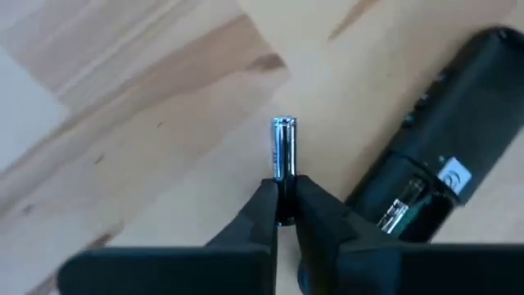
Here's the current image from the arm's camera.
Operator: How long does the battery measure from end to end?
Robot: 39 millimeters
Operator: How far off is the battery at (x=284, y=152) from the remote at (x=446, y=175)?
Robot: 57 millimeters
